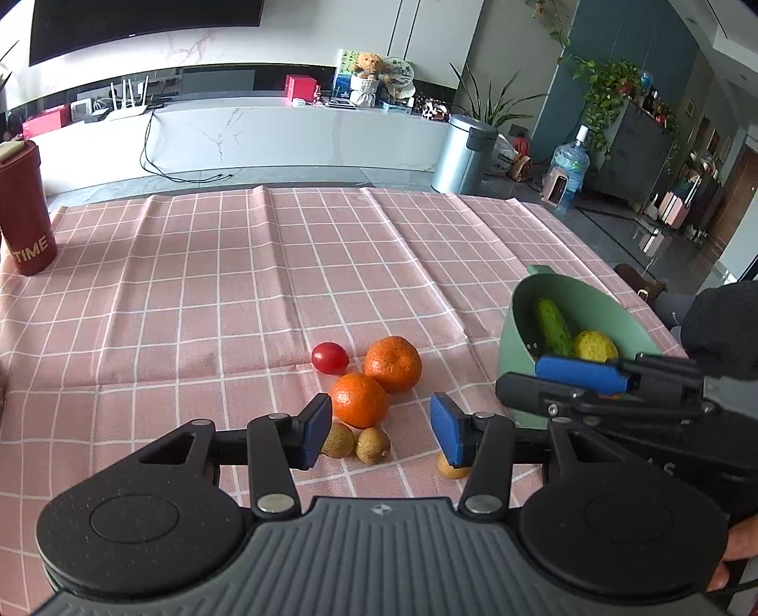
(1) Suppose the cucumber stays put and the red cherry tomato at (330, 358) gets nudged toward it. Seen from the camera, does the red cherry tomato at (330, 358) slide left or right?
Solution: right
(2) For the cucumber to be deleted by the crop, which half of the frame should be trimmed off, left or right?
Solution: right
